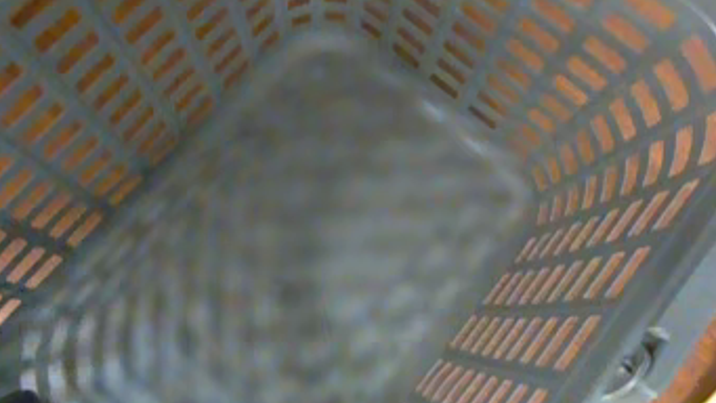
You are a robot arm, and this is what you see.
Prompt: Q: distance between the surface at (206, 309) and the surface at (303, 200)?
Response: ~0.099 metres

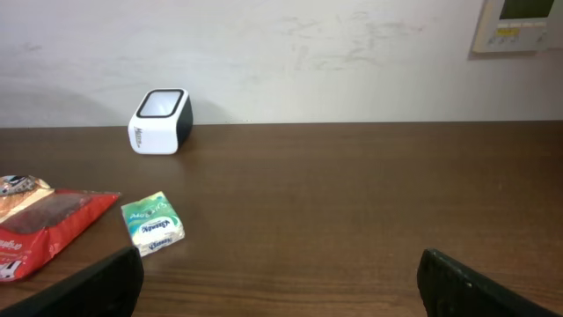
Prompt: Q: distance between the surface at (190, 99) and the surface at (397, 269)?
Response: ~0.516 metres

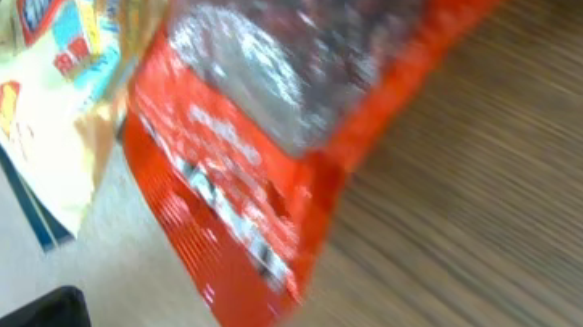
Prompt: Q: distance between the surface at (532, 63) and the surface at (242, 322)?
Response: ~0.125 metres

